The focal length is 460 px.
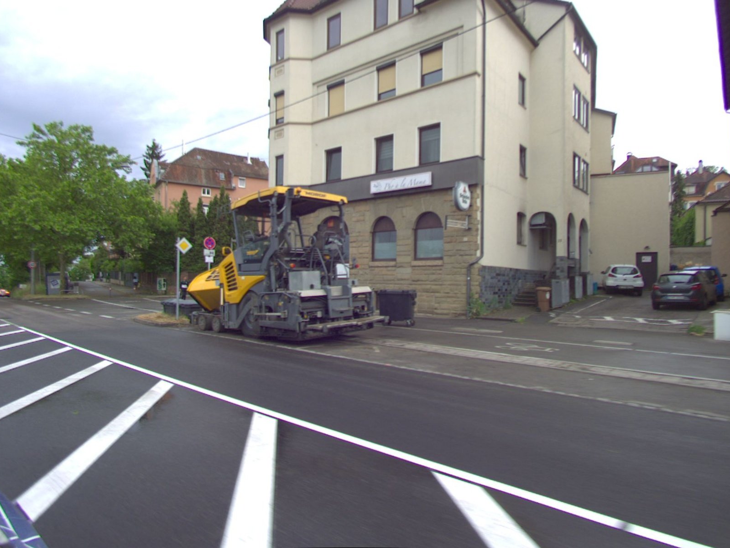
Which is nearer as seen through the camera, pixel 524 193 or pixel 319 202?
pixel 319 202

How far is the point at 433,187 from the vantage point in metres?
18.2

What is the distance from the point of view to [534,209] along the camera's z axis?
21597 mm

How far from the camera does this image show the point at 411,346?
10678 mm

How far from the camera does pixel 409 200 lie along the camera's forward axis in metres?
19.1

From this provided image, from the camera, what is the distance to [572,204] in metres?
21.9

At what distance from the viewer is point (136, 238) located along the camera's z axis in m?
34.1

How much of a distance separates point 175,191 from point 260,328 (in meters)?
47.2

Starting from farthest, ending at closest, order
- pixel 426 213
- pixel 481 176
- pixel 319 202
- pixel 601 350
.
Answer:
pixel 426 213, pixel 481 176, pixel 319 202, pixel 601 350

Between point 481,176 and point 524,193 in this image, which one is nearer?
point 481,176

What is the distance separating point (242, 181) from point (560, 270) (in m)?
45.8

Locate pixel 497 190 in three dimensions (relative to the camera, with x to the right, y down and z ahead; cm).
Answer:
(547, -335, 1895)

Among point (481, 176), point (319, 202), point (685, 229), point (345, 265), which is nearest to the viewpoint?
point (345, 265)

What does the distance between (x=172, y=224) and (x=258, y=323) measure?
102 ft

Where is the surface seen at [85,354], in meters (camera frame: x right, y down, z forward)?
(-5.74, 1.60, 9.22)

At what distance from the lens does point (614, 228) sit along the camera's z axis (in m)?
27.8

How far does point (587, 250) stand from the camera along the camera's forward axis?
24.4 metres

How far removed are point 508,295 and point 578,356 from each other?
10.4 metres

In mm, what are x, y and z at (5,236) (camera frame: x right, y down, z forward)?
(-25491, -2566, 31713)

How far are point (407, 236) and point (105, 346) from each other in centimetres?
1220

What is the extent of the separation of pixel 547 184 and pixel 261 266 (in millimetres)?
15154

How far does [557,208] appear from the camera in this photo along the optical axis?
68.8ft

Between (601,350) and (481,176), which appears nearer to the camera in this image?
(601,350)
